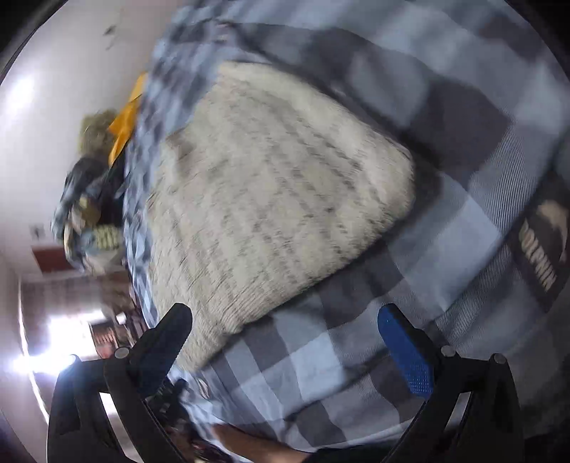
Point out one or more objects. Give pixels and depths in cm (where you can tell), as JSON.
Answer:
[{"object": "checked sheet", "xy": [445, 249], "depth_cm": 11.5}, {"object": "folded knit", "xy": [278, 199]}]

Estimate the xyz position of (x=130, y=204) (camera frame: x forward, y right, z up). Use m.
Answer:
(0.696, -0.606, 0.152)

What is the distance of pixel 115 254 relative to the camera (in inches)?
55.75

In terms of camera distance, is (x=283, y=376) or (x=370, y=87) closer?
(x=370, y=87)

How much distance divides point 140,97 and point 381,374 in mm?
1052

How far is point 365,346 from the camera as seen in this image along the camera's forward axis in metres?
0.16

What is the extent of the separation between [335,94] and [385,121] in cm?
5.4

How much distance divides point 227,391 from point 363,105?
44.7cm

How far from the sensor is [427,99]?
0.362 feet

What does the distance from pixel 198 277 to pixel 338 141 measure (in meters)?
0.25

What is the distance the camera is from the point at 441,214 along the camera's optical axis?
116mm

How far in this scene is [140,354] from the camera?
0.208ft

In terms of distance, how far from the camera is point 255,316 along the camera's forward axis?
0.746 feet

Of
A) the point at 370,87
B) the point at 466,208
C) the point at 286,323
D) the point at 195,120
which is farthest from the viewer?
the point at 195,120

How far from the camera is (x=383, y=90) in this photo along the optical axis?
13.0cm

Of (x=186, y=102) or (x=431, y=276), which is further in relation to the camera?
(x=186, y=102)

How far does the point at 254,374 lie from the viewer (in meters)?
0.26

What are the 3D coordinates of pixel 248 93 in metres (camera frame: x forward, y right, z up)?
(0.213, -0.043, 0.176)
